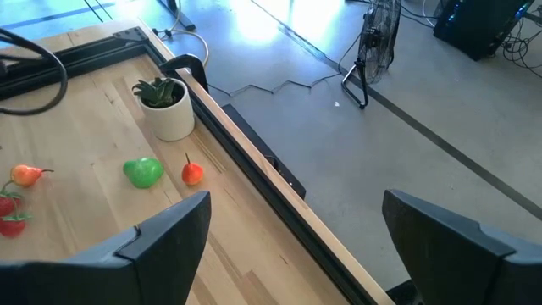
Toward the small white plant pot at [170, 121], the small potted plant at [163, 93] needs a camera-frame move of 0.9 centimeters right, 4.2 centimeters down and 0.7 centimeters forward.
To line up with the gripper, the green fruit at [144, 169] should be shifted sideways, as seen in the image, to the right.
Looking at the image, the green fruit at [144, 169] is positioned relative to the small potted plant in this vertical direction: down.
